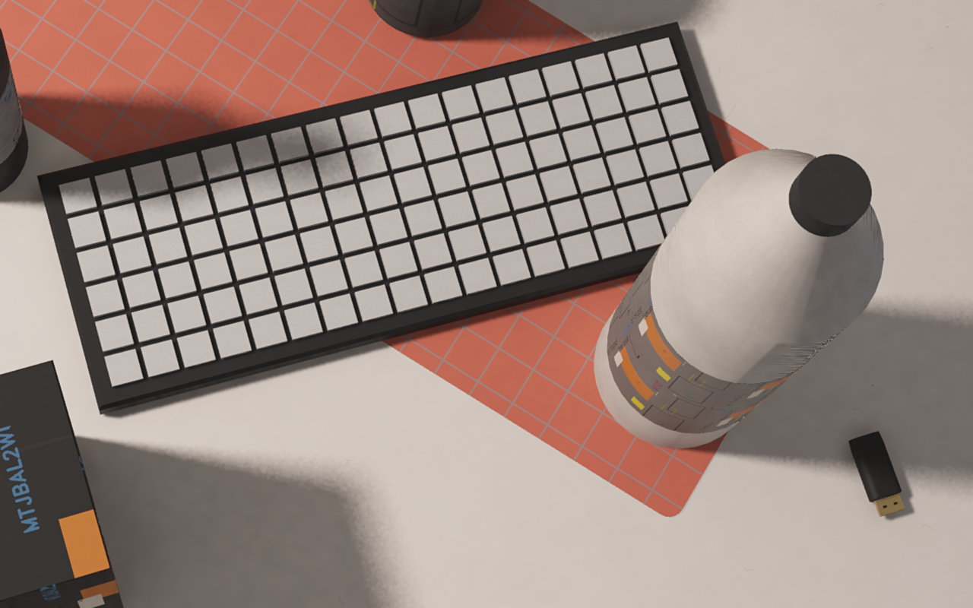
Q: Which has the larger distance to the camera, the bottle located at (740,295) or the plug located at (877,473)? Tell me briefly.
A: the plug
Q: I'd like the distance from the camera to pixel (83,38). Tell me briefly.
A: Approximately 117.5 cm.
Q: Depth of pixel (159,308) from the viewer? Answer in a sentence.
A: I'd estimate 112.5 cm.
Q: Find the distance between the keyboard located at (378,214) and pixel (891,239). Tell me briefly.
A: About 28.5 cm, straight-line.
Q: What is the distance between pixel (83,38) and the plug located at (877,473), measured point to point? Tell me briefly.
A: 48.4 cm or so.
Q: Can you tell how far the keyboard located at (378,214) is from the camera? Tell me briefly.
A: Estimated at 115.2 cm.
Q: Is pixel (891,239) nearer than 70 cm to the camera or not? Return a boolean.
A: false
